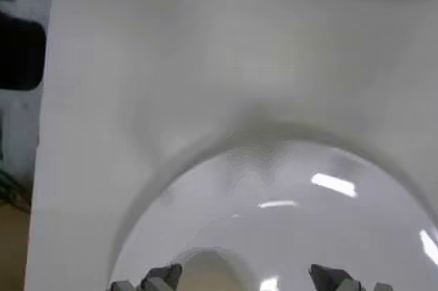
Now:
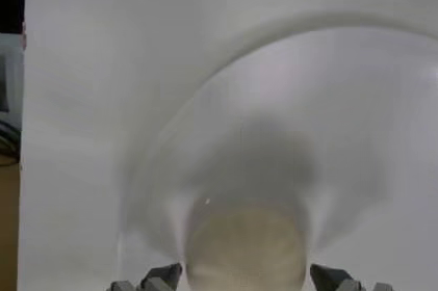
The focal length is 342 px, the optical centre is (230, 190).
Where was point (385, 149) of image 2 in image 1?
[314, 224]
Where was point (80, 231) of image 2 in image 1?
[75, 288]
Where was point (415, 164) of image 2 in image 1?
[337, 235]
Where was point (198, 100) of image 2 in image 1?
[170, 190]
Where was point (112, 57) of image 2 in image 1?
[105, 152]
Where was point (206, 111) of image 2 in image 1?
[176, 198]
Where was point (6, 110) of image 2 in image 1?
[1, 158]
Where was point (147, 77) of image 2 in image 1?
[132, 168]
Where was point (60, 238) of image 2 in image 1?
out of view
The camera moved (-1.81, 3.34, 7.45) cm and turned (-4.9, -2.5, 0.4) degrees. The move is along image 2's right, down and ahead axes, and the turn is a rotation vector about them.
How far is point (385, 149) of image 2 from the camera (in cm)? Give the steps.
Same point in image 1: (314, 224)
Lens distortion: small
Without the rotation = (314, 224) rotated by (4.9, 2.5, -0.4) degrees = (330, 194)
Parallax in x = 330 - 385 = -55 px
Pixels from centre = 330 - 230 = 100 px
Depth = (focal length · move right - pixels from centre · move ahead) / parallax = (342 · (-1.81) - 100 · 7.45) / (-55) = (-619.02 - 745) / (-55) = -1364.02 / (-55) = 24.8 cm
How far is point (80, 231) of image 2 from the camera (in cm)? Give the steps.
Same point in image 1: (75, 288)
Lens distortion: small
Without the rotation = (75, 288) rotated by (4.9, 2.5, -0.4) degrees = (96, 257)
Parallax in y = 257 - 231 = 26 px
Pixels from centre = 257 - 190 = 67 px
Depth = (focal length · move down - pixels from centre · move ahead) / parallax = (342 · 3.34 - 67 · 7.45) / 26 = (1142.28 - 499.15) / 26 = 643.13 / 26 = 24.7 cm
